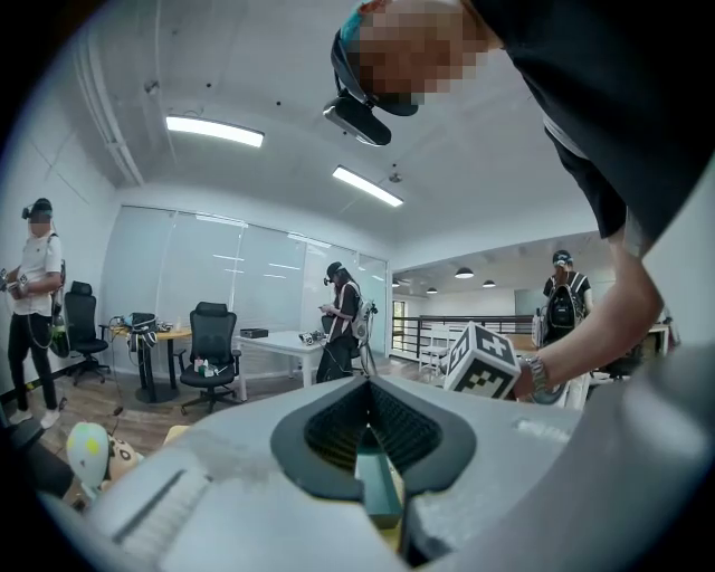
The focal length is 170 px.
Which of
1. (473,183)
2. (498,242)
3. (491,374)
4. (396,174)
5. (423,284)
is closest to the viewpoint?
(491,374)

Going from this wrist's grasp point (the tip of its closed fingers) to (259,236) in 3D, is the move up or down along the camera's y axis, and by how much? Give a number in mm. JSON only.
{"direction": "up", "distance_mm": 878}

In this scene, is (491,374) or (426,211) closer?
(491,374)

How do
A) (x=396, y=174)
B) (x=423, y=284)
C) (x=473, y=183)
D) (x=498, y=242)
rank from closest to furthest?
(x=396, y=174)
(x=498, y=242)
(x=473, y=183)
(x=423, y=284)

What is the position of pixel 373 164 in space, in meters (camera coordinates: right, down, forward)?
(0.214, -2.077, 2.431)

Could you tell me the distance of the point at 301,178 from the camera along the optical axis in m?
2.709

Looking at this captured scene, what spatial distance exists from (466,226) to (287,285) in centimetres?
327.3

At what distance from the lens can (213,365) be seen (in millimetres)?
1198

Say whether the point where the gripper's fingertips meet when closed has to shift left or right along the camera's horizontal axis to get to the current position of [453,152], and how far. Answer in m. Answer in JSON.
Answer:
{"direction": "right", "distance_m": 1.497}

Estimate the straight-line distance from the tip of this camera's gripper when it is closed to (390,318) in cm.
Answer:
377.9

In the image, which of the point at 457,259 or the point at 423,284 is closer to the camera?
the point at 457,259

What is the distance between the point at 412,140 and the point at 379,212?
6.024 feet

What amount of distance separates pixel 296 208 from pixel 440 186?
9.129 ft

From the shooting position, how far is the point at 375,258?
3642mm

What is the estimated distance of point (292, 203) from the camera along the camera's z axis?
264.0cm

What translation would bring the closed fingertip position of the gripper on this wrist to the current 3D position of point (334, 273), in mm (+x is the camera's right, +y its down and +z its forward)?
(-272, -215, 1567)

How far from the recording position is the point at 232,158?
197.2cm

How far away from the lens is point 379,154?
7.638 ft

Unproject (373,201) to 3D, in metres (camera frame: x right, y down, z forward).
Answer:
(0.272, -1.852, 3.317)

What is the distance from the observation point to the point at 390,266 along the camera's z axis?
3.904 meters

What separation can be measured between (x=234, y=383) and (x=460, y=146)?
4.843 m

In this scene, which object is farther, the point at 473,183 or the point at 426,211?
the point at 426,211

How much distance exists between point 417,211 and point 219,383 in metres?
4.350

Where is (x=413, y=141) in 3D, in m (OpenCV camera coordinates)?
(0.816, -2.278, 2.035)

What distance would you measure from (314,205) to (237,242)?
4.989 feet

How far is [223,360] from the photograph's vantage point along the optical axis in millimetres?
1433

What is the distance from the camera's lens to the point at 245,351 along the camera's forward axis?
2053mm
